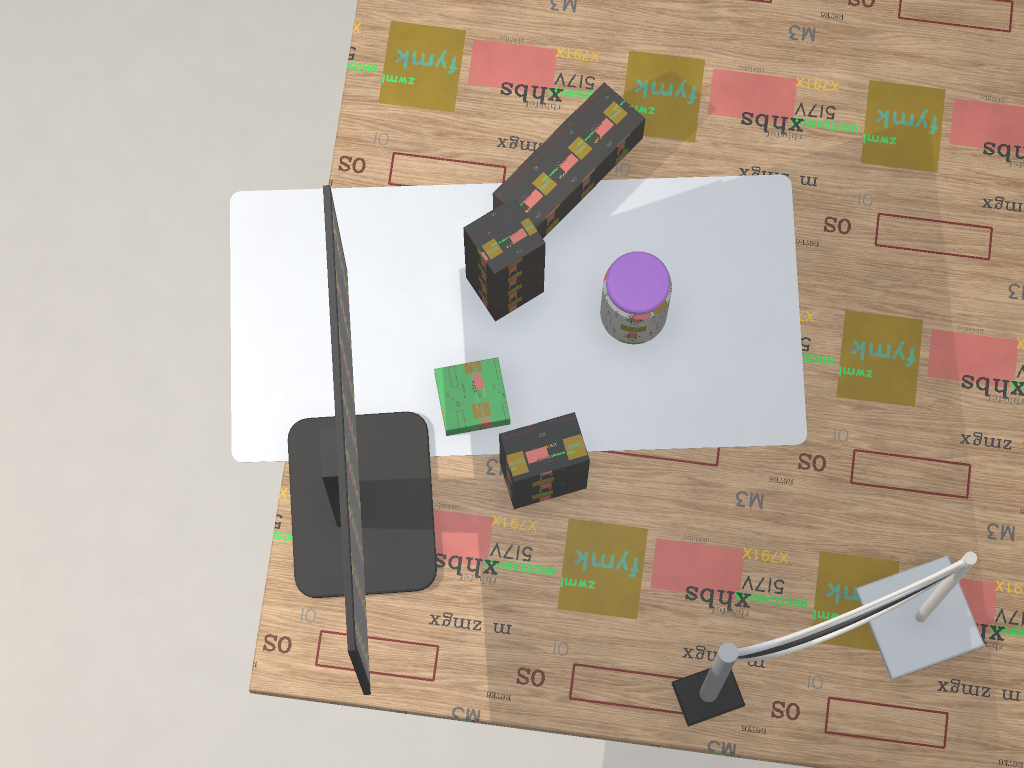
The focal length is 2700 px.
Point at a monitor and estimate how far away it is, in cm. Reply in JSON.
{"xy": [382, 487], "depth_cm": 324.0}
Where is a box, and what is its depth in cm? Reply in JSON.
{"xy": [573, 159], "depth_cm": 328.2}
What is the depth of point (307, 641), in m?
3.204
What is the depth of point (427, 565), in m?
3.216
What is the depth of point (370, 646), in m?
3.203
